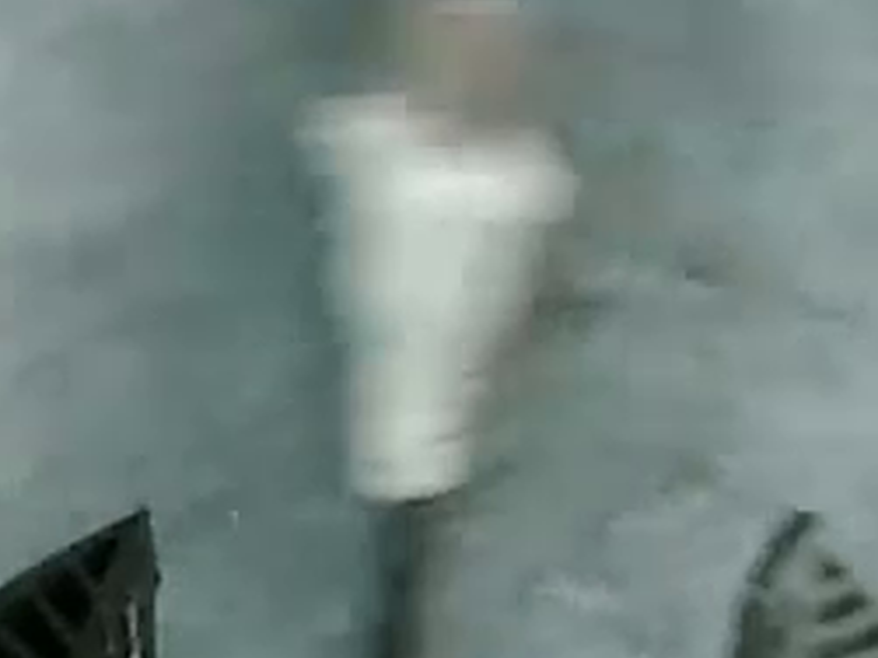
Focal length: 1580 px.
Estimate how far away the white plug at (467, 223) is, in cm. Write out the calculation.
Physical size ≈ 2.4 cm
Edge pixels: (333, 241), (568, 211)
Apparent size = √((568 − 333)² + (241 − 211)²) = 237 px
Distance = focal length × physical size / apparent size = 1580 × 2.4 / 237 = 16.0 cm
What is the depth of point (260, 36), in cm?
15.2
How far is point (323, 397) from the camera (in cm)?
16.8
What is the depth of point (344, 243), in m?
0.161
